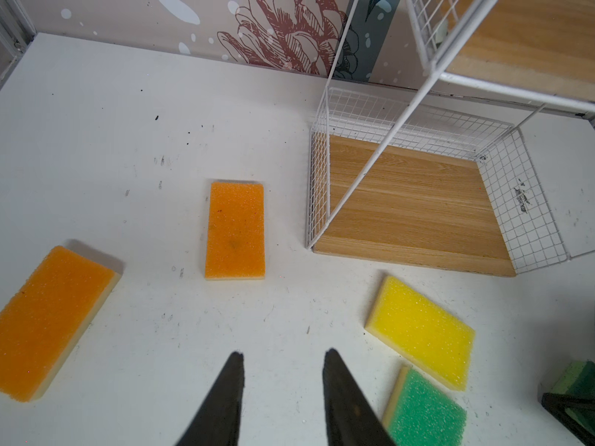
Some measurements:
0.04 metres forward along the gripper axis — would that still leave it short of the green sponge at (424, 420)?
yes
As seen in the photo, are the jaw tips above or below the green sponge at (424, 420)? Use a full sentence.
In the photo, the jaw tips are above the green sponge at (424, 420).
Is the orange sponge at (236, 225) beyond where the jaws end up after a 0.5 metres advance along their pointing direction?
no
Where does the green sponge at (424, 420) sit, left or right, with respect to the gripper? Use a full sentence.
Relative to my fingers, the green sponge at (424, 420) is on my right.
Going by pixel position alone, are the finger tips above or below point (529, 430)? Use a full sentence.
The finger tips appear above point (529, 430) in the photo.
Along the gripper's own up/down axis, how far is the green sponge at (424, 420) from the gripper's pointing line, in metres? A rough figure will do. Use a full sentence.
In the wrist view, the vertical jog that puts the tool tip in line with the green sponge at (424, 420) is 0.20 metres down.
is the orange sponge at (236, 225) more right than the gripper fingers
no
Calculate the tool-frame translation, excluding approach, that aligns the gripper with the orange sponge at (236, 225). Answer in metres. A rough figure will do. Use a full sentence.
The sideways and vertical offset from the gripper's axis to the orange sponge at (236, 225) is 0.05 metres left and 0.06 metres down.
